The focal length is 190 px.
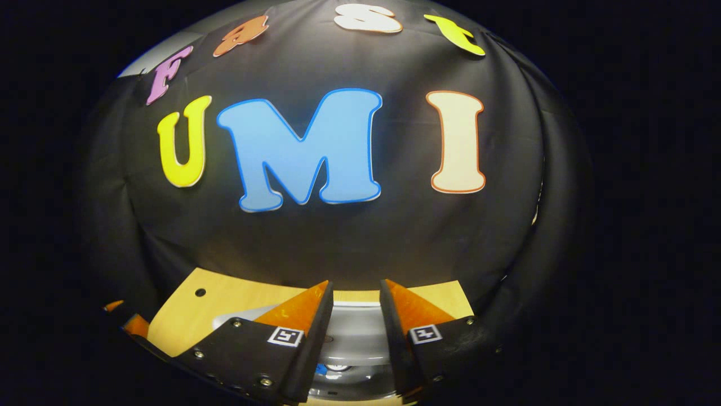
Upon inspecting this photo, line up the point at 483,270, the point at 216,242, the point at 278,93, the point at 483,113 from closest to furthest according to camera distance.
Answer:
the point at 278,93, the point at 483,113, the point at 216,242, the point at 483,270

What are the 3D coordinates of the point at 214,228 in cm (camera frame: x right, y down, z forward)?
(-42.6, 7.2, 41.2)

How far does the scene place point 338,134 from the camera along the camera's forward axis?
0.33 meters

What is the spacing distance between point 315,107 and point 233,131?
19.3cm

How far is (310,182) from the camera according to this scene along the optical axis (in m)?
0.36

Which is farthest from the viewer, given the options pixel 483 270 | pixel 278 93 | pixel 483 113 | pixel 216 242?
pixel 483 270

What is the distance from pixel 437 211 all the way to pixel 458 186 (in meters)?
0.09

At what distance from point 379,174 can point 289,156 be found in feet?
0.63

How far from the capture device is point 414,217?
0.43 metres

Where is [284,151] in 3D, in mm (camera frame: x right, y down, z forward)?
(-146, -127, 330)

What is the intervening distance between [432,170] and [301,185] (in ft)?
0.95

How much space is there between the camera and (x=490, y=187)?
1.313 feet

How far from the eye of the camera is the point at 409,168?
0.37 meters

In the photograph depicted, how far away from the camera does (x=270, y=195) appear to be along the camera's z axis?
14.61 inches

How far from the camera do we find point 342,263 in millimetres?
485

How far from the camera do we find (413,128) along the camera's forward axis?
0.33m

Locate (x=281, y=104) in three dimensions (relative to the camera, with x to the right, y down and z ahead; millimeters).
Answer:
(-152, -237, 286)

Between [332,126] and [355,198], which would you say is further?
[355,198]

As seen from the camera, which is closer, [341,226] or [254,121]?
[254,121]

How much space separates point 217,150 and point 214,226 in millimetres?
254

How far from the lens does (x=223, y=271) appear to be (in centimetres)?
51.5

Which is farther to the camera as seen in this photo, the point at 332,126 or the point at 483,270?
the point at 483,270

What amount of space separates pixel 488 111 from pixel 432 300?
679 millimetres
